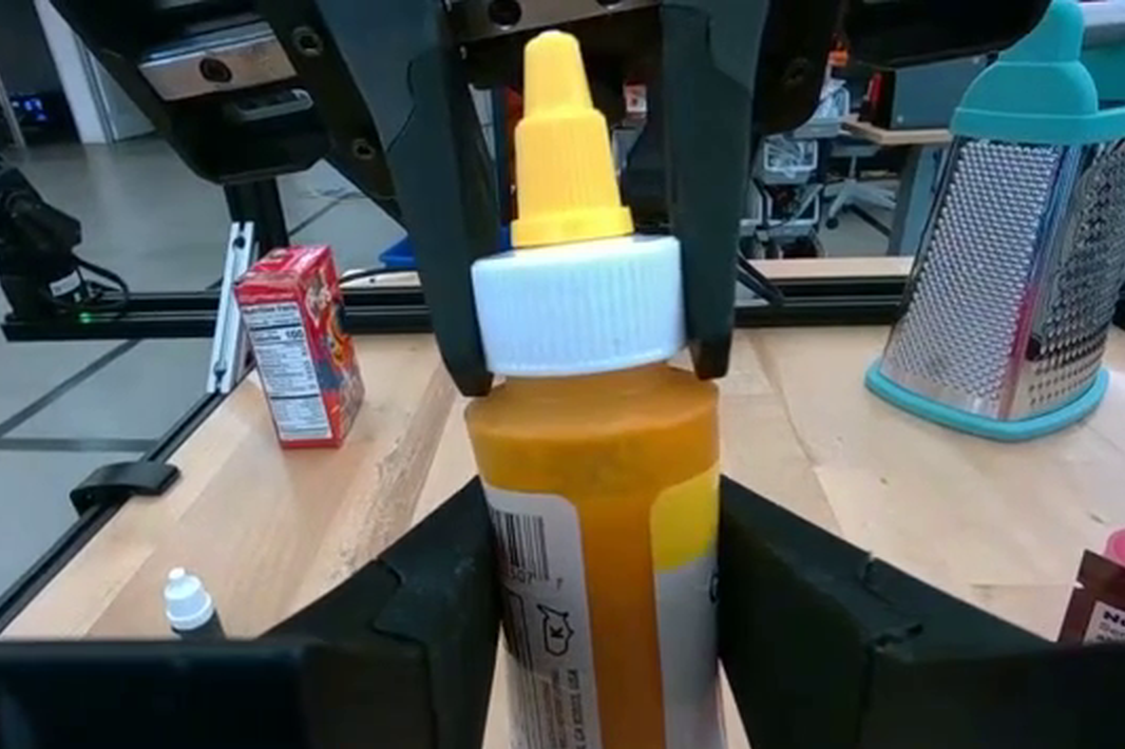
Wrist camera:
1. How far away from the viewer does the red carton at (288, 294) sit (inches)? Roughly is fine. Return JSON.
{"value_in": 16}
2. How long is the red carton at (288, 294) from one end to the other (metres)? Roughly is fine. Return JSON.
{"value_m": 0.13}
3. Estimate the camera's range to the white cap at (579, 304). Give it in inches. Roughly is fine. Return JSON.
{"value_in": 3}
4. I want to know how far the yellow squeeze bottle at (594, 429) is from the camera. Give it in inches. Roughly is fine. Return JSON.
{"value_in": 3}
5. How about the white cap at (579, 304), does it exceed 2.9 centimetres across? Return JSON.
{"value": false}
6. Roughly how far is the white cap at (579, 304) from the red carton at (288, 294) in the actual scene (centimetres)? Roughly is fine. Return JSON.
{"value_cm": 36}
